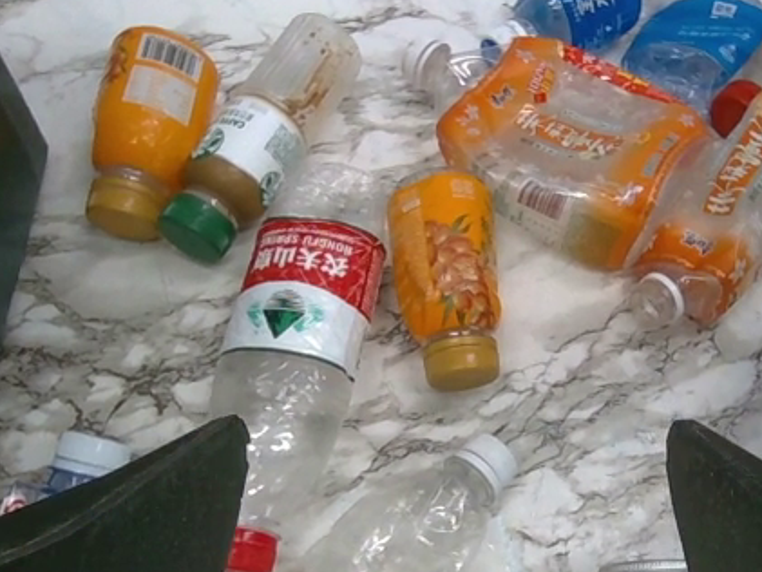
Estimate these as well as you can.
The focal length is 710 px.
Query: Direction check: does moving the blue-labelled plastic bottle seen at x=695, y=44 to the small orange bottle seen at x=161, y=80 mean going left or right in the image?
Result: left
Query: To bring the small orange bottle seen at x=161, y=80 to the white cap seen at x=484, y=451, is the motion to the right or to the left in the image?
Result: right
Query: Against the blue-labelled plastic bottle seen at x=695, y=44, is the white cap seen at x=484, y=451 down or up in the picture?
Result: down
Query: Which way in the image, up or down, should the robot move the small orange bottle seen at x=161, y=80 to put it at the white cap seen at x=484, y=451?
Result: down
